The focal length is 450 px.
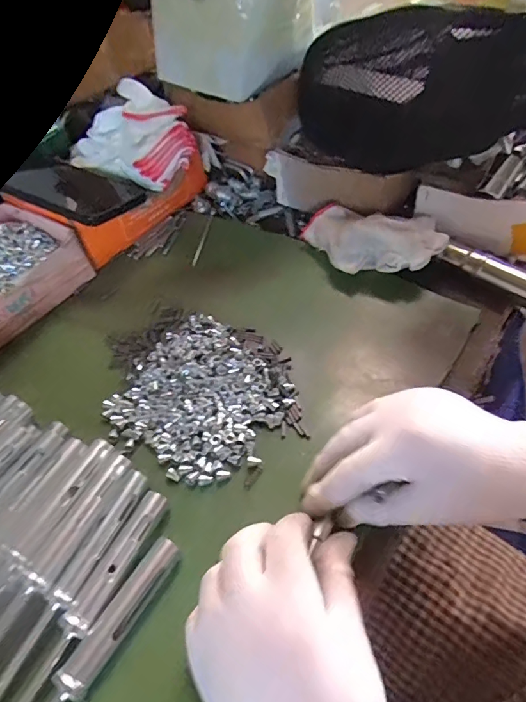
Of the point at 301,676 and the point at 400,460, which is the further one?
the point at 400,460

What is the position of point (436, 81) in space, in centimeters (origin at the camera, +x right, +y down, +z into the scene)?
(16.9, -26.3, 44.1)

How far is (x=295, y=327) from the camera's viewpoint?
408mm

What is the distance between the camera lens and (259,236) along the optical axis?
48.5 centimetres

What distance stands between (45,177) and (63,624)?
0.606 meters

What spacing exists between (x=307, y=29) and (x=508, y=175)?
0.256 metres

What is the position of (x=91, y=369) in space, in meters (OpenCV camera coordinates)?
(-0.147, 0.016, 0.389)

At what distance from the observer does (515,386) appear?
56.0cm

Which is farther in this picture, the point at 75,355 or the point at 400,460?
the point at 75,355

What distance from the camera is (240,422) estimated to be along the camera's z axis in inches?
13.49

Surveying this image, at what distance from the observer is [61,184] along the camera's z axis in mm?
664

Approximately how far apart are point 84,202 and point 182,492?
52.8cm

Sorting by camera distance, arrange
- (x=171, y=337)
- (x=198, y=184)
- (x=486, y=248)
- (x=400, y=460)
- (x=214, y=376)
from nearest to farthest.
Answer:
(x=400, y=460)
(x=214, y=376)
(x=171, y=337)
(x=486, y=248)
(x=198, y=184)

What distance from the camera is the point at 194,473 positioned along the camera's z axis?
1.051 ft

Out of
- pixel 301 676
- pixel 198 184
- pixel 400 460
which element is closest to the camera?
pixel 301 676

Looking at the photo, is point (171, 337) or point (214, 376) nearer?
point (214, 376)

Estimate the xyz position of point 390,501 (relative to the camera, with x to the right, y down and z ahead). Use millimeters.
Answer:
(74, 87, 263)

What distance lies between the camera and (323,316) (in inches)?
16.32

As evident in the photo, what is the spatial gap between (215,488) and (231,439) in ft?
0.121

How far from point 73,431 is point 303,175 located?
1.078 feet

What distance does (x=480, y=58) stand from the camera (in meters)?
0.398

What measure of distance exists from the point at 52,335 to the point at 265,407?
8.58 inches

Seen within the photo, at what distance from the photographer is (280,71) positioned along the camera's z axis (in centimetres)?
46.7
